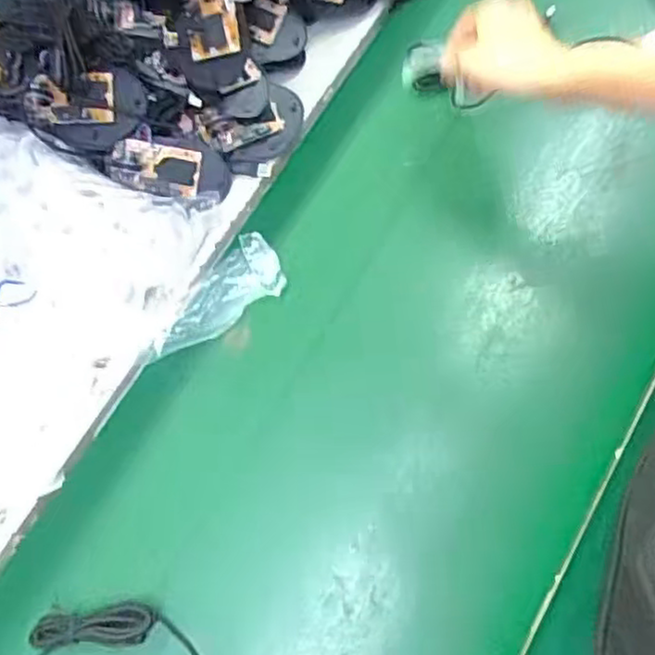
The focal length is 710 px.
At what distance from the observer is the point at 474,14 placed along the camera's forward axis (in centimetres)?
57.6

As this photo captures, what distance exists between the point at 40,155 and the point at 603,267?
513mm

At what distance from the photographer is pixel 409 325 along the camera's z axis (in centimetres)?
66.2

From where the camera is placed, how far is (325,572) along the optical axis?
602 millimetres

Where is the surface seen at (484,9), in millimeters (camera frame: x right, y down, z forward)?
(128, -259, 572)

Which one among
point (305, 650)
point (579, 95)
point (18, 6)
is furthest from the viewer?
point (18, 6)

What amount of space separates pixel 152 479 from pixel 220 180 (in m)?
0.282

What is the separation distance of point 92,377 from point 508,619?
1.344 feet

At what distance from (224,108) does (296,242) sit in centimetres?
14.2

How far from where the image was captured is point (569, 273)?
653 mm

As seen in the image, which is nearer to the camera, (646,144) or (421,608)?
(421,608)

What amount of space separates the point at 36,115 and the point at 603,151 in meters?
0.520

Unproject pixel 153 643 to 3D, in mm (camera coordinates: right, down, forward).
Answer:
(-137, 249, 578)

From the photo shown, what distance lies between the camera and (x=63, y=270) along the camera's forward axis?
0.637 metres

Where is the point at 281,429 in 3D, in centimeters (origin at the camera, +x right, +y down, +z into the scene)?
(-4.1, 9.2, 65.3)

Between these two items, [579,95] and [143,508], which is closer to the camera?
[579,95]

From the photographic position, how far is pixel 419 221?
683 millimetres

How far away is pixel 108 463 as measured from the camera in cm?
63.5

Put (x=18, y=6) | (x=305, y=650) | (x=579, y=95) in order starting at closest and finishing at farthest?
(x=579, y=95) < (x=305, y=650) < (x=18, y=6)

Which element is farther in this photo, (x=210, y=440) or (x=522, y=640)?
(x=210, y=440)

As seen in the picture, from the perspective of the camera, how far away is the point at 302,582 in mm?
603

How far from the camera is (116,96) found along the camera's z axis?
63.7 cm

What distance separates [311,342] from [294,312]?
0.032m
